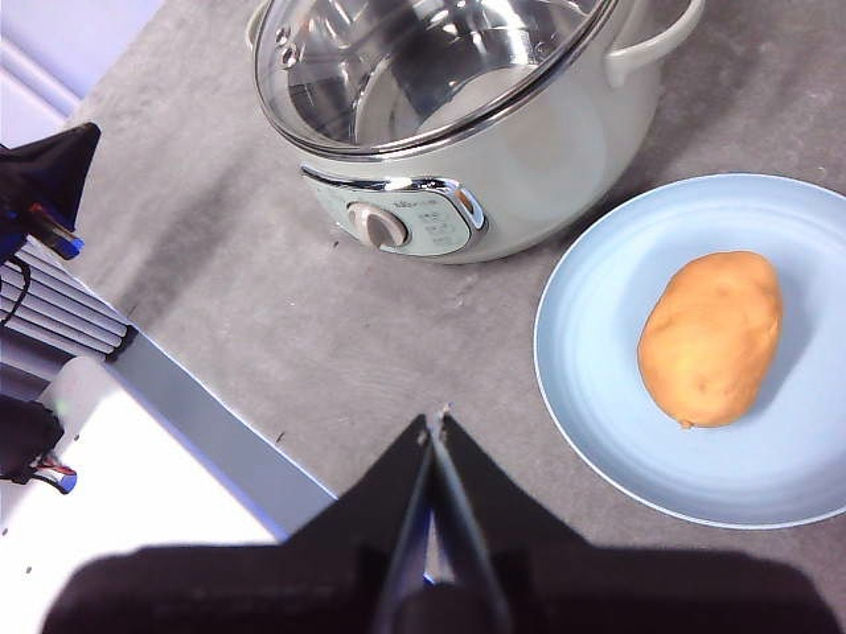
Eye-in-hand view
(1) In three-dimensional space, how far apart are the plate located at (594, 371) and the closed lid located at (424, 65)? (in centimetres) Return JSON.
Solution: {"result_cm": 27.0}
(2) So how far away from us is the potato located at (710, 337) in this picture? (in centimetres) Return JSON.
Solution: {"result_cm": 28.7}
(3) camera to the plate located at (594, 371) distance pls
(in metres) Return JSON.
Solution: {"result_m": 0.358}
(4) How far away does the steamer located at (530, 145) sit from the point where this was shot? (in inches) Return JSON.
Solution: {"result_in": 12.4}
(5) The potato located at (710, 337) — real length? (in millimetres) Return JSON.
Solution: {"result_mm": 93}
